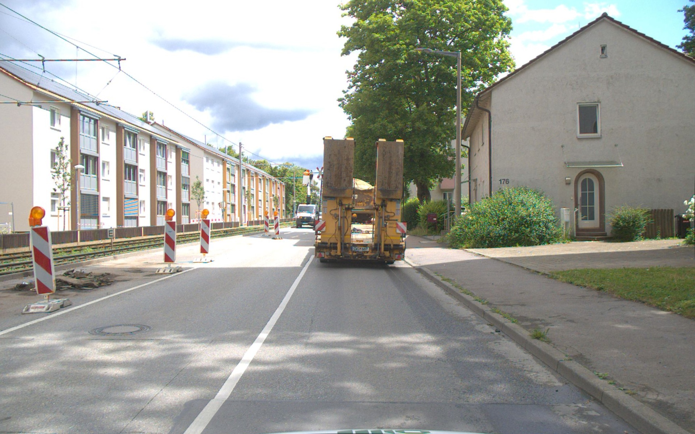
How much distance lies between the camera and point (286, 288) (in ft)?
39.9

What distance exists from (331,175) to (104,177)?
34.6 m

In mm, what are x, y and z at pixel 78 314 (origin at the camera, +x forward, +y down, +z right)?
(8792, 1452, -4131)

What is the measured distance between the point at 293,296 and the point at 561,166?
53.5 feet

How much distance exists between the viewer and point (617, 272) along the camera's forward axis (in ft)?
39.0

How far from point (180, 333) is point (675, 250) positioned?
15.6 meters

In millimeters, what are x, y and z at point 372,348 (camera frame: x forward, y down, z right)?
(6850, 1513, 224)

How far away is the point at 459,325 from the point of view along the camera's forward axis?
8.25m

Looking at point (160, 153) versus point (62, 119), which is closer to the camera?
point (62, 119)

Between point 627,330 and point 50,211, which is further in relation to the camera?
point 50,211

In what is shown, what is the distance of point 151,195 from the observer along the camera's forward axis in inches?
2097

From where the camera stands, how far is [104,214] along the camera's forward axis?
146 ft

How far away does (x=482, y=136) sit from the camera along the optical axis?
29524 millimetres

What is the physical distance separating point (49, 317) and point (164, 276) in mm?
5333

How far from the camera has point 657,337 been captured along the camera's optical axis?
6623 mm

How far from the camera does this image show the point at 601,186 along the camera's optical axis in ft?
79.3

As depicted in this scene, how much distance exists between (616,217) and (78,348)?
20.9 metres

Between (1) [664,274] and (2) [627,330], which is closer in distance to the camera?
(2) [627,330]

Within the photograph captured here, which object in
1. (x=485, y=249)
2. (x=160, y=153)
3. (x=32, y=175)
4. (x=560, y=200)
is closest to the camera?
(x=485, y=249)

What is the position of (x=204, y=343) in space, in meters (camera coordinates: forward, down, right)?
(7.02, 1.48, -1.78)

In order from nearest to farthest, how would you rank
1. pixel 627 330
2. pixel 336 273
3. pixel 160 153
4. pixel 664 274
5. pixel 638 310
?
pixel 627 330
pixel 638 310
pixel 664 274
pixel 336 273
pixel 160 153

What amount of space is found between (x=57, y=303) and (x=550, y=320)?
740 cm

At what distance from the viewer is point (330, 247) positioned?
15881 mm
